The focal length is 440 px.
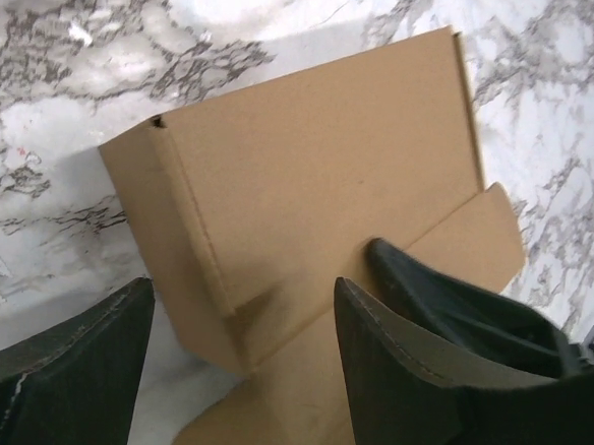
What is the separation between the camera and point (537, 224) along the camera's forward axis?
43.9cm

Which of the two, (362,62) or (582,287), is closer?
(362,62)

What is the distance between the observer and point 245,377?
5.97 inches

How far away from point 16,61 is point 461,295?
19.3cm

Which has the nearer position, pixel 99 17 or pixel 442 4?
pixel 99 17

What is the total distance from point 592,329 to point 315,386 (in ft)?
1.757

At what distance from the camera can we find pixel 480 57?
1.175 feet

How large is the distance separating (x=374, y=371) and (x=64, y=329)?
70 millimetres

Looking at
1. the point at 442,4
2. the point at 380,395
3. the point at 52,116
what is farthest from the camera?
the point at 442,4

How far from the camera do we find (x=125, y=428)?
11.4 cm

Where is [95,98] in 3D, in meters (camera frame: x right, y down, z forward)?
(-0.077, -0.047, 0.162)

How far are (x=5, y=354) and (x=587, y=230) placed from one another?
59.9 centimetres

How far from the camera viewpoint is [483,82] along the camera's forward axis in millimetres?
362

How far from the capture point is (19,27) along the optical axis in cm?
14.5

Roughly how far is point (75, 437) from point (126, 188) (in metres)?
0.096

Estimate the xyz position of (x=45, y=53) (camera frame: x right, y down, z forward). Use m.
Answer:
(-0.090, -0.060, 0.151)

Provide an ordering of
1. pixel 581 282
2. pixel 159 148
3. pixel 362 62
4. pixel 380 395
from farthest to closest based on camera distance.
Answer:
pixel 581 282
pixel 362 62
pixel 159 148
pixel 380 395

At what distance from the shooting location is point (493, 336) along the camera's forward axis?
17.3 centimetres

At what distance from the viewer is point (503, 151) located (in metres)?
0.388

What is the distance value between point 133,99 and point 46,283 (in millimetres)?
79

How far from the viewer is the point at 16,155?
145 millimetres

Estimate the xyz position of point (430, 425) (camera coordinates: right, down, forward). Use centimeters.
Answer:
(2.0, 3.1, 6.9)
